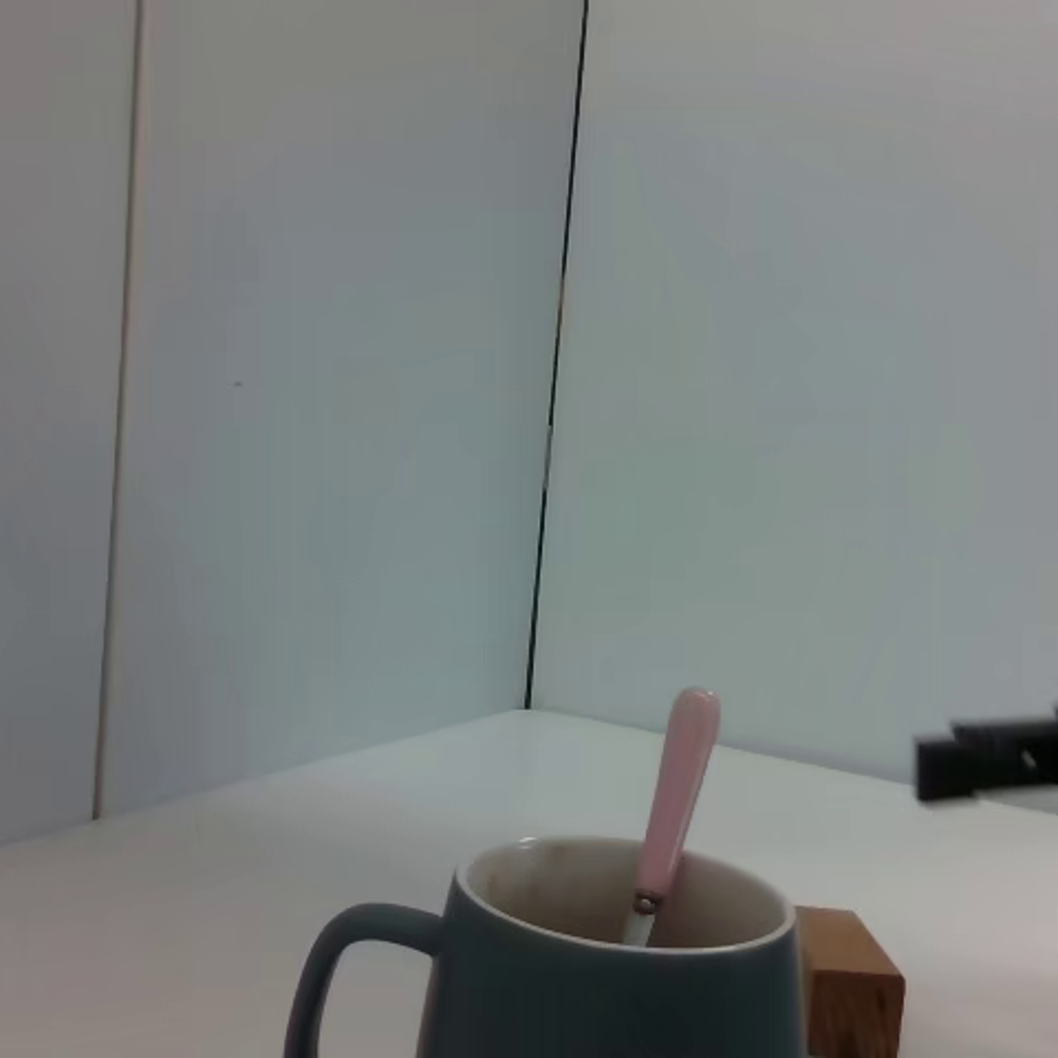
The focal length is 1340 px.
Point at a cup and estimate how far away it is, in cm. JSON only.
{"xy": [534, 979], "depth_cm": 28.0}
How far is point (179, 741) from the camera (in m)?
0.684
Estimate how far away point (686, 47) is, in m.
0.938
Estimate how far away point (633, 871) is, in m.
0.343
